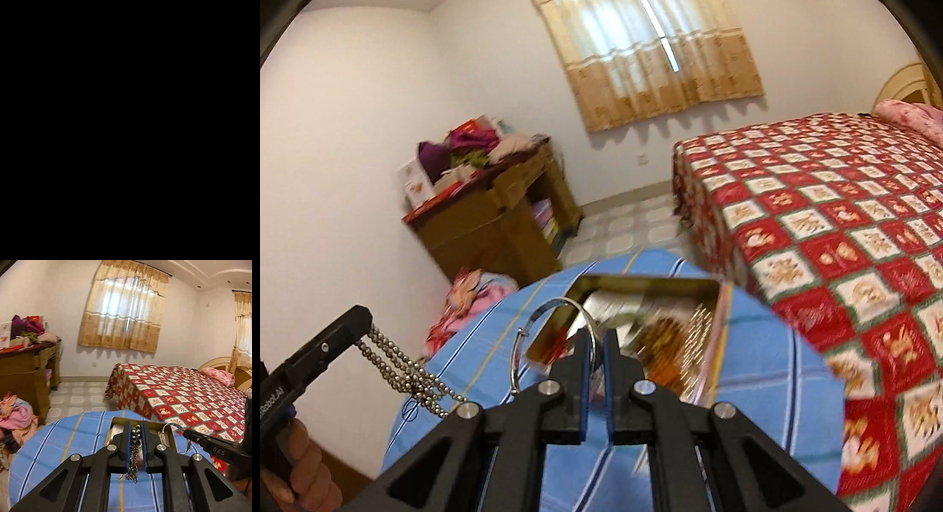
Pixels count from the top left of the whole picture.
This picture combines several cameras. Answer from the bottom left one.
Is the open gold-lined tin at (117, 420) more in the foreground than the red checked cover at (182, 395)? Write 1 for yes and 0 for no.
1
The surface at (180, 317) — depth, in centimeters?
216.8
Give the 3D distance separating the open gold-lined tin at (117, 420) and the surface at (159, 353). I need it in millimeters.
2310
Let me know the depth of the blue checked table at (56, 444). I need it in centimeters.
27.7
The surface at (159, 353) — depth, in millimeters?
2417
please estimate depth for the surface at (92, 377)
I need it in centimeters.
222.1
